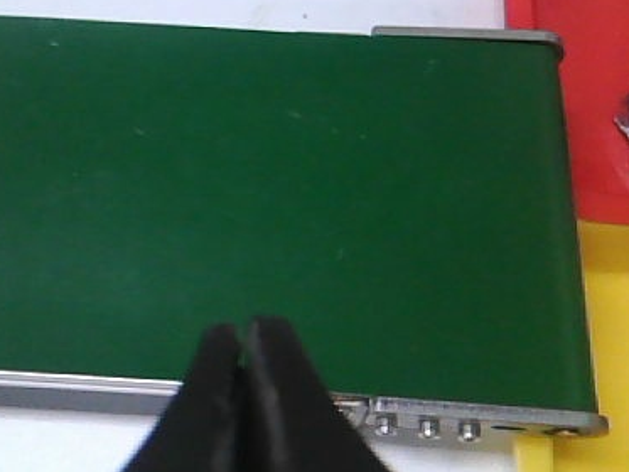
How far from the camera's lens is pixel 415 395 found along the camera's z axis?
0.29 m

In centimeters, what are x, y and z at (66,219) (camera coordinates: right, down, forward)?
(-9.4, -0.6, 30.9)

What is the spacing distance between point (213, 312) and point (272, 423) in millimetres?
216

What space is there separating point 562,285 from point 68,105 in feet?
0.66

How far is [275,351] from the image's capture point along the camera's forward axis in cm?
10.3

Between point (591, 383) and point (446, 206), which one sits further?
point (446, 206)

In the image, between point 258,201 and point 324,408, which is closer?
point 324,408

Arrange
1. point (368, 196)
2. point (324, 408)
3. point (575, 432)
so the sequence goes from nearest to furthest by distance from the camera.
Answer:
point (324, 408), point (575, 432), point (368, 196)

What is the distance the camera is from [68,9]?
0.42m

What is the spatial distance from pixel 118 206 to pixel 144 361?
2.38 inches

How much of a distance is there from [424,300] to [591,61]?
19.5cm

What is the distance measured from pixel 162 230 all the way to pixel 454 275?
0.11 m

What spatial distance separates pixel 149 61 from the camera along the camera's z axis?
0.34m

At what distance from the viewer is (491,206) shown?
0.32 metres

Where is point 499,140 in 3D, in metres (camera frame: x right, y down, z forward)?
(0.073, -0.038, 0.333)

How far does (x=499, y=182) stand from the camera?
326 mm

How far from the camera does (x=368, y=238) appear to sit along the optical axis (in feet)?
1.03

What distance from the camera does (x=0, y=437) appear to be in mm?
345

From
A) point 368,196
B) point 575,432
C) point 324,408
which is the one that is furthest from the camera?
point 368,196

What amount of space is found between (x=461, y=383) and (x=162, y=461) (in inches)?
9.01

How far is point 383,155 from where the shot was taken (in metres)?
0.33

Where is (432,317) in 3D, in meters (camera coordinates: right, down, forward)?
(0.042, 0.029, 0.305)

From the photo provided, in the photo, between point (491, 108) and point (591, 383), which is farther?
point (491, 108)
